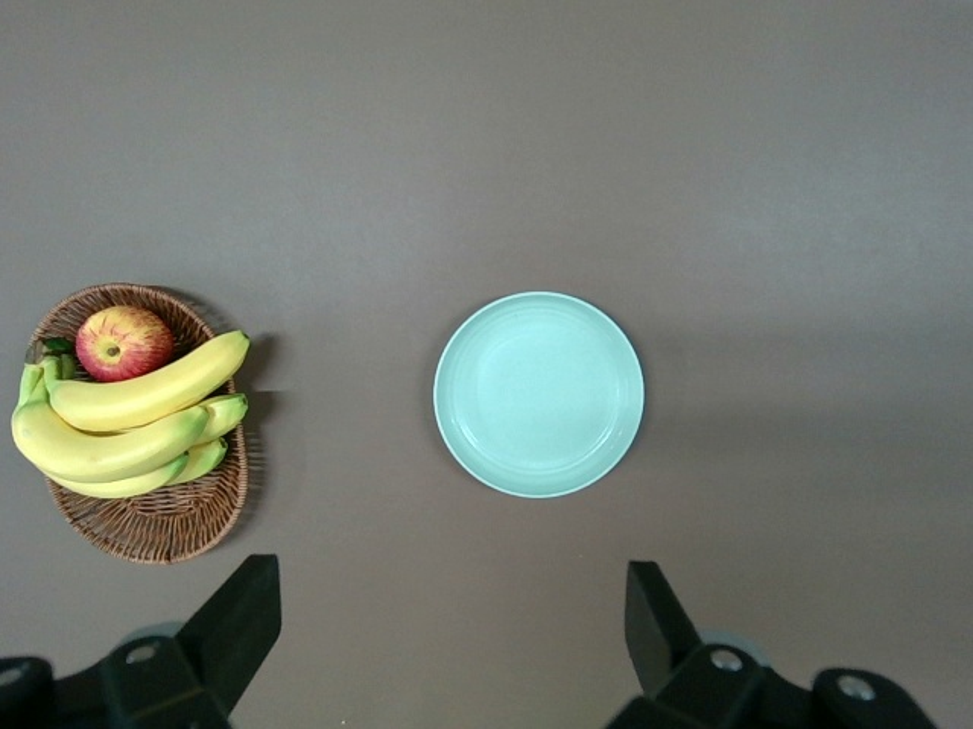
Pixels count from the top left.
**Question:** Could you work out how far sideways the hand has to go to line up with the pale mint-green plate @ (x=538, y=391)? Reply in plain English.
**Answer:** Lining my fingers up with the pale mint-green plate @ (x=538, y=391) takes a sideways move of 5.6 centimetres right.

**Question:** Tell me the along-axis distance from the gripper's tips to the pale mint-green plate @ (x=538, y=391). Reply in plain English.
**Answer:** The axial distance from the jaws to the pale mint-green plate @ (x=538, y=391) is 41.7 centimetres.

